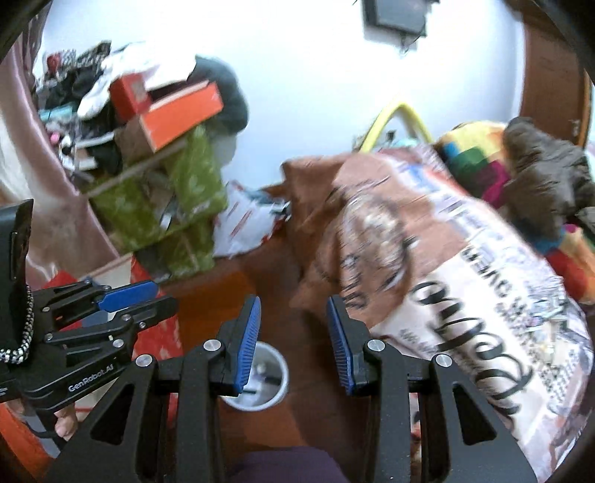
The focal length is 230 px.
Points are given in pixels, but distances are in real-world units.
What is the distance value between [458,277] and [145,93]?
79.2cm

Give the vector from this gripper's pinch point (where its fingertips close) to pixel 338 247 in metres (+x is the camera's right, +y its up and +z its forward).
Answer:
(0.082, 0.034, 0.261)

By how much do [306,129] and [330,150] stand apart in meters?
0.204

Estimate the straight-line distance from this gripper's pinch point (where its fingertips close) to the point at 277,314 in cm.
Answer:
71.9

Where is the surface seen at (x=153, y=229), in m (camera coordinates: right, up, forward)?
(-0.447, 0.055, 0.651)

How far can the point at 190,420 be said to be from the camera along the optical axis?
4.4 cm

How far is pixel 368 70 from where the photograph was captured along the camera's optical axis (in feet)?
2.981

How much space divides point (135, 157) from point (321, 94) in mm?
930

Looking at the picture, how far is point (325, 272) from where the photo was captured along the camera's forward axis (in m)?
0.418

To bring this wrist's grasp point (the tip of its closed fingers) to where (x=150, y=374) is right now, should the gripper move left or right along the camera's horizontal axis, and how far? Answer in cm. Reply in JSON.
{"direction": "left", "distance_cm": 4.8}

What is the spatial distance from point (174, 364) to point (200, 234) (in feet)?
2.862

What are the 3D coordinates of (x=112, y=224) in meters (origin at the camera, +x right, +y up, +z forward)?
(-0.571, 0.070, 0.572)

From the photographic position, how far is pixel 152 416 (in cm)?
4.6

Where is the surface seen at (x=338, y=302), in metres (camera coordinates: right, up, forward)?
(0.024, -0.028, 0.110)

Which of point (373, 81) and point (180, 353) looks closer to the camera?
point (180, 353)

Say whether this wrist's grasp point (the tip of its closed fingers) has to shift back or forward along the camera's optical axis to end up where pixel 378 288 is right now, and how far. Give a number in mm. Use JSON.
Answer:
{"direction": "forward", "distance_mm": 234}

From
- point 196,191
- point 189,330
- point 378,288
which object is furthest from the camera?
point 189,330

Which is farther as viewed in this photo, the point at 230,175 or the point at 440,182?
the point at 230,175

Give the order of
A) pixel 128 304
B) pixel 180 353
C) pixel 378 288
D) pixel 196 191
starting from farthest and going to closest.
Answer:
pixel 180 353
pixel 196 191
pixel 378 288
pixel 128 304

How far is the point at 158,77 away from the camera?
41.3cm

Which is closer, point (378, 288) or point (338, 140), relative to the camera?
point (378, 288)

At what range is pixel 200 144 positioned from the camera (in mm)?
558

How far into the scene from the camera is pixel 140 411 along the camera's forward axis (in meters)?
0.042

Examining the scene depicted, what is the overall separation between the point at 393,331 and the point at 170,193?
678mm

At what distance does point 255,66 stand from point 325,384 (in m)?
1.284

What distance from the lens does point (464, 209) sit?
16.10 inches

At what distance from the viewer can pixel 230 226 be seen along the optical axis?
960 millimetres
